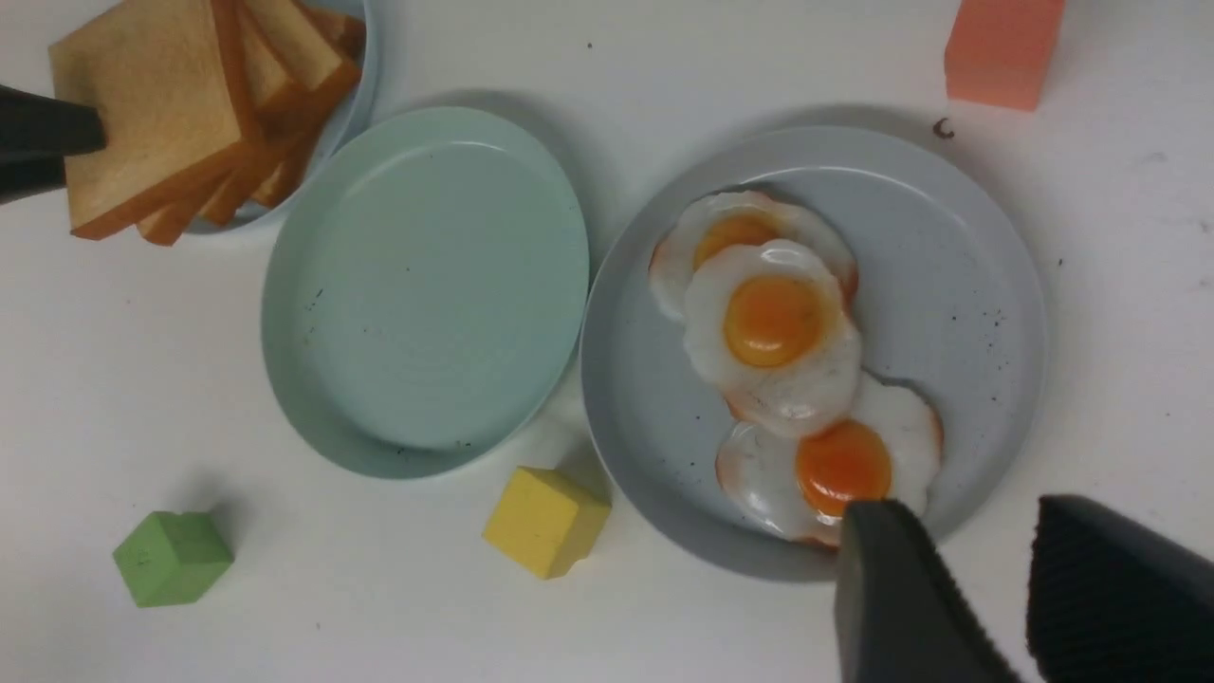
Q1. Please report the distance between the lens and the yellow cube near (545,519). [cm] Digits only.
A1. 35.6

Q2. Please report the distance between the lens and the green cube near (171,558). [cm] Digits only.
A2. 42.7

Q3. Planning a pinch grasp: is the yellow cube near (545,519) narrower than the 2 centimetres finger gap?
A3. no

